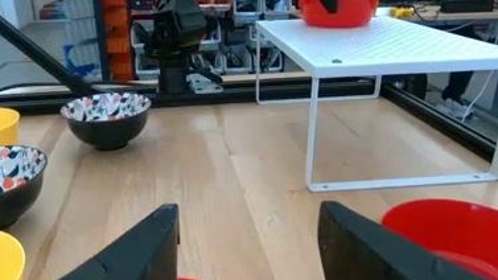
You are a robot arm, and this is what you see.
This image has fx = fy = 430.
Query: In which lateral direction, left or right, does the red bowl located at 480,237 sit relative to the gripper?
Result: right
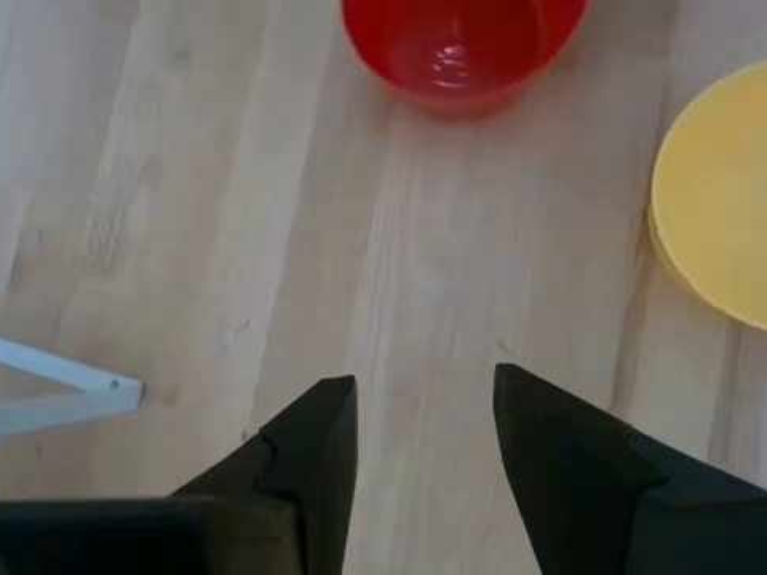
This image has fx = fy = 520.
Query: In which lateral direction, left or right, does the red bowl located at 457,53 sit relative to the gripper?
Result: right
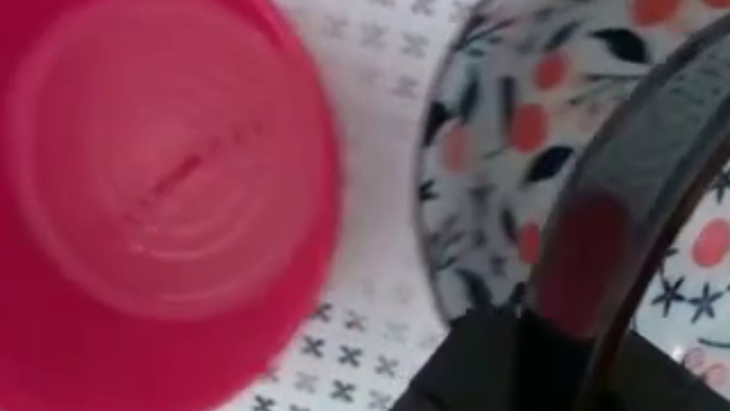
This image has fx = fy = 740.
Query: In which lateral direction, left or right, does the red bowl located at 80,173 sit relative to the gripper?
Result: left
